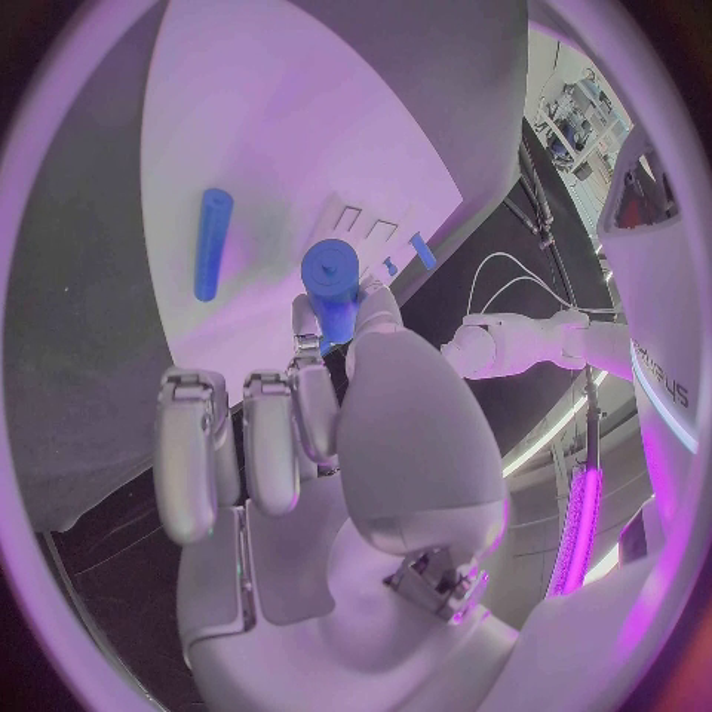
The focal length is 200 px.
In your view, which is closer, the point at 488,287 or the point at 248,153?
the point at 248,153

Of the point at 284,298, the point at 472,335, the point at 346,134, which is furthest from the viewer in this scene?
the point at 472,335

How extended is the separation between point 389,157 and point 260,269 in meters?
0.112

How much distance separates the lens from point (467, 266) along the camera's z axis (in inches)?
24.59

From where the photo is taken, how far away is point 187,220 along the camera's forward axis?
65mm

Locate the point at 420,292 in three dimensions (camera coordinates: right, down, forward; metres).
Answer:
(0.283, -0.197, 0.746)

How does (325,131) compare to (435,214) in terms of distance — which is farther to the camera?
(435,214)

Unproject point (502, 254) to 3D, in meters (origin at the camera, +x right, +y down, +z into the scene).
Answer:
(0.542, -0.286, 0.551)

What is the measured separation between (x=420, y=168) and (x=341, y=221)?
0.090 m

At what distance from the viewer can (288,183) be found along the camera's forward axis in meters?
0.089

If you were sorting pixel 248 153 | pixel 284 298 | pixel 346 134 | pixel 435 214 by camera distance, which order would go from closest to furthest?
pixel 248 153, pixel 346 134, pixel 284 298, pixel 435 214

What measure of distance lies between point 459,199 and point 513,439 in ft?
3.838

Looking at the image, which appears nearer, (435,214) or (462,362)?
(435,214)

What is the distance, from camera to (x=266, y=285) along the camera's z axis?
14.5 cm

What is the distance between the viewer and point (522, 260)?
0.511 m

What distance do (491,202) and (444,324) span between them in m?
0.404

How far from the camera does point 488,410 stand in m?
0.923

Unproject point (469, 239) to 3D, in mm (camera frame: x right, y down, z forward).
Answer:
(431, -331, 594)

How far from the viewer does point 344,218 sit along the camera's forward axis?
0.430 ft

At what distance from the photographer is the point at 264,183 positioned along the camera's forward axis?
0.080 meters

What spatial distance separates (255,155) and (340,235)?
8.5cm

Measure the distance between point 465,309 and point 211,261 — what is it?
786 millimetres

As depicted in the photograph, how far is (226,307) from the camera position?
5.14 inches
